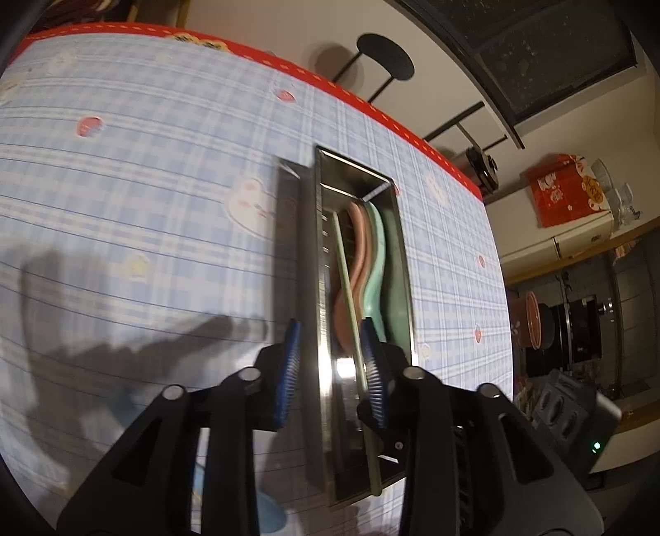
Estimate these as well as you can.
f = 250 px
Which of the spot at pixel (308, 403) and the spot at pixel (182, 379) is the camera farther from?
the spot at pixel (308, 403)
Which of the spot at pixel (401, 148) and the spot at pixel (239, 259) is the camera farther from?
the spot at pixel (401, 148)
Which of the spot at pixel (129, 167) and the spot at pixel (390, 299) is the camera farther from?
the spot at pixel (390, 299)
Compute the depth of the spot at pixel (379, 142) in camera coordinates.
approx. 34.0 centimeters
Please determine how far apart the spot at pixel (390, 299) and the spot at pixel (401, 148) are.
approx. 27.4 centimeters
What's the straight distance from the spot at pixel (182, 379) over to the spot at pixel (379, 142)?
approx. 36.9 centimeters
